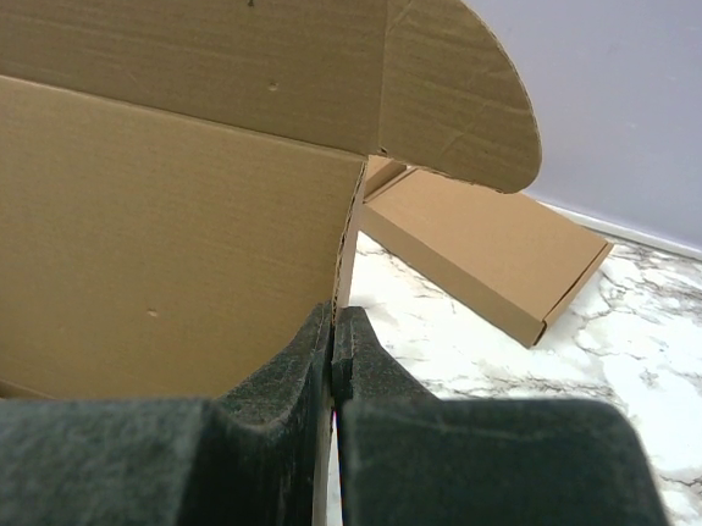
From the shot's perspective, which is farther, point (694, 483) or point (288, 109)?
point (694, 483)

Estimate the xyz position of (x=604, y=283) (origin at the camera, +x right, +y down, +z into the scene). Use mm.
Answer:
(240, 20, 448)

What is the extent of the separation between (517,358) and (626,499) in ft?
1.259

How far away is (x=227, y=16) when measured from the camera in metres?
0.130

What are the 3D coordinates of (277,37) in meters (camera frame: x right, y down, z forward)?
(-0.020, -0.061, 0.129)

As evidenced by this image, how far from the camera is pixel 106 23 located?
0.461 ft

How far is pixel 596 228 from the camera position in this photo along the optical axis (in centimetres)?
51.3

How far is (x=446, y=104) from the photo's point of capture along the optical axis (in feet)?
0.407

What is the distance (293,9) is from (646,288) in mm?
445

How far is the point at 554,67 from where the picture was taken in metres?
0.437

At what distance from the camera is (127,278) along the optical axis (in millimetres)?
203

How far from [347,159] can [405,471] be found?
0.407ft

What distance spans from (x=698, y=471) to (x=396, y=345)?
231 millimetres

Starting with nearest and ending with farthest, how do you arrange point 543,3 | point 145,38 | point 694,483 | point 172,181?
point 145,38 → point 172,181 → point 694,483 → point 543,3

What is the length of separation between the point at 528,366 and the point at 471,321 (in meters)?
0.058

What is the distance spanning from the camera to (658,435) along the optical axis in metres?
0.350

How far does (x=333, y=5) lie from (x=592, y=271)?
377 millimetres

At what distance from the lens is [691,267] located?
1.535 feet

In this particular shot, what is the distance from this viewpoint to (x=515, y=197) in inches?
18.70

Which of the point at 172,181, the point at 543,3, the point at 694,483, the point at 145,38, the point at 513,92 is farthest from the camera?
the point at 543,3

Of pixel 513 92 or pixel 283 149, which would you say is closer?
pixel 513 92

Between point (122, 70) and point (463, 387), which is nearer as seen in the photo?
point (122, 70)

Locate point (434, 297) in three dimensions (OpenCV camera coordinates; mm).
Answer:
(74, 30, 430)
